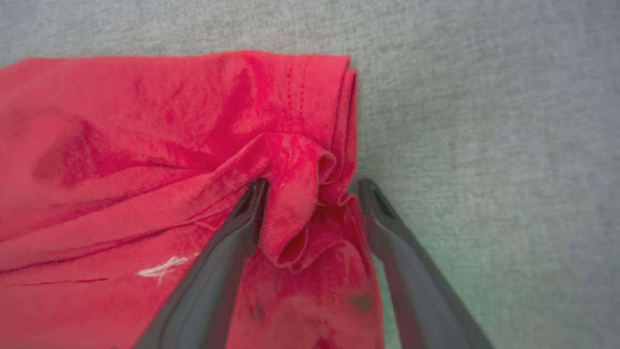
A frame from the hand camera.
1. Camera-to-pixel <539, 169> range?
About 8.1 centimeters.
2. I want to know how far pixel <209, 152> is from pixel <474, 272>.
The distance is about 11.8 centimeters.
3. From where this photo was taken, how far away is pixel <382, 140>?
Maybe 8.8 centimeters.
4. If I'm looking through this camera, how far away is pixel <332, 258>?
It's roughly 10.0 centimeters from the lens.
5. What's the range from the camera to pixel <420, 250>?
Pixel <420, 250> sits about 7.2 centimeters away.
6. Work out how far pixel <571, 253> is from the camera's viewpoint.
Maybe 8.5 centimeters.
